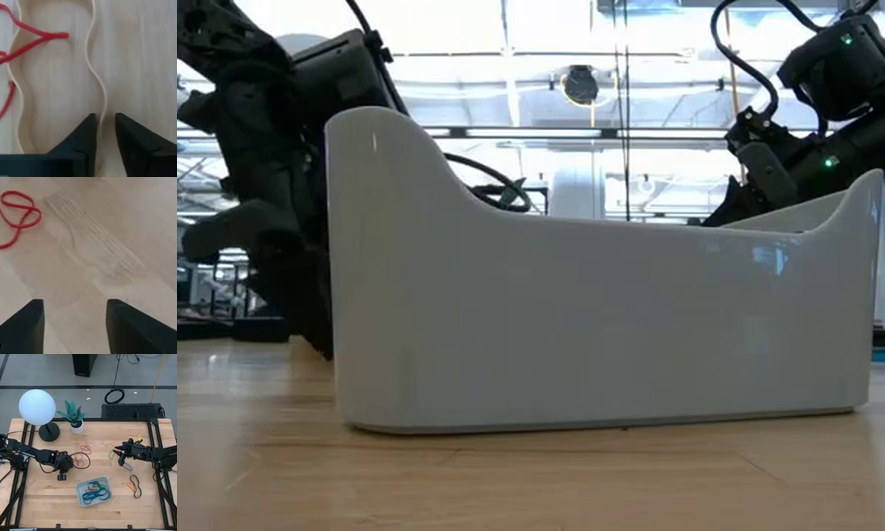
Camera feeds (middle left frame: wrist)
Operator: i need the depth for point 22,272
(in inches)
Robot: Around 9.7 in.
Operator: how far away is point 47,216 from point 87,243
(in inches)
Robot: It's about 2.1 in.
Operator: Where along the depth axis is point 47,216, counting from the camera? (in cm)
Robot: It's 29.5 cm away.
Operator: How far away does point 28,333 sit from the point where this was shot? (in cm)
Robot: Close to 7.6 cm.
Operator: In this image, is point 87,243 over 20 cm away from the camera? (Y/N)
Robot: Y
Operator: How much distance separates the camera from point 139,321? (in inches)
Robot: Depth: 3.5 in.
